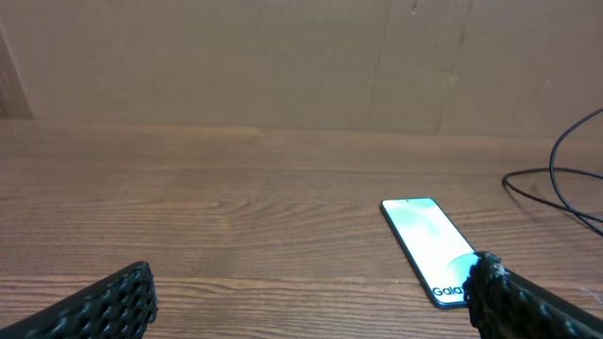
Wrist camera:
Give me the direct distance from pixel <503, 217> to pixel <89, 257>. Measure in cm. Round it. 49 centimeters
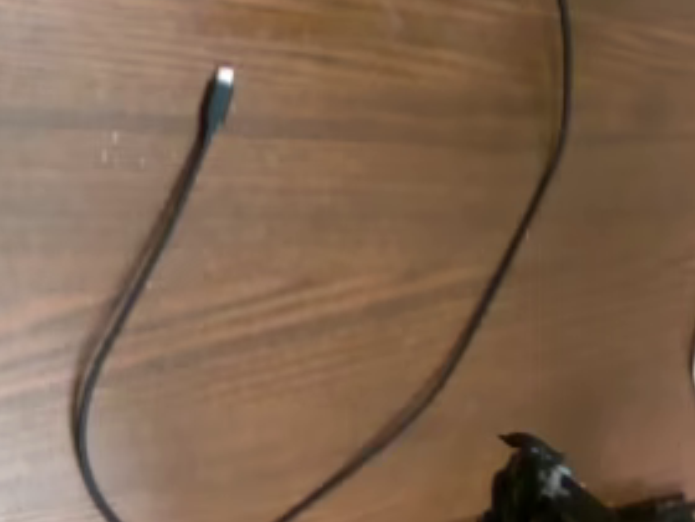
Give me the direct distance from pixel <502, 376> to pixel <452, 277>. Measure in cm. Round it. 9 centimeters
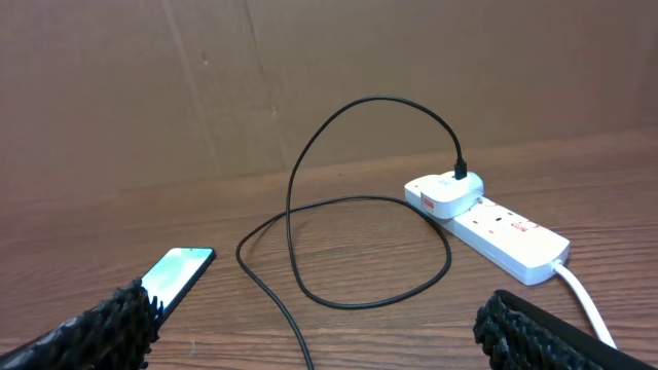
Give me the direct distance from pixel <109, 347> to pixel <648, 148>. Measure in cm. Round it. 66 centimeters
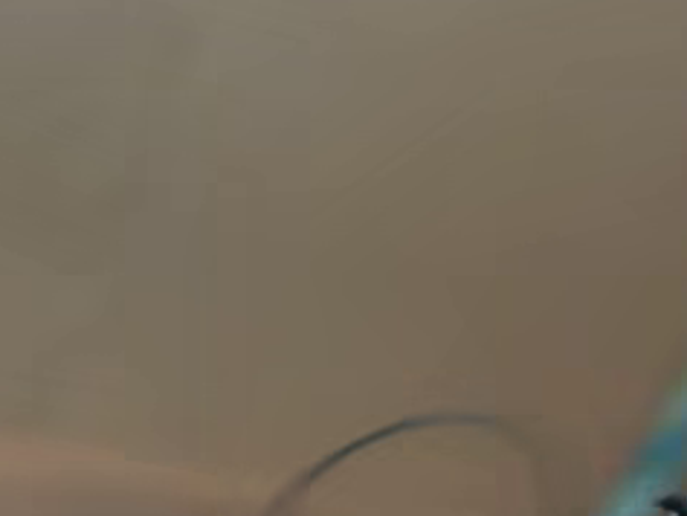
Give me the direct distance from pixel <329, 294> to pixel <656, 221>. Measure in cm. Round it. 36 centimeters
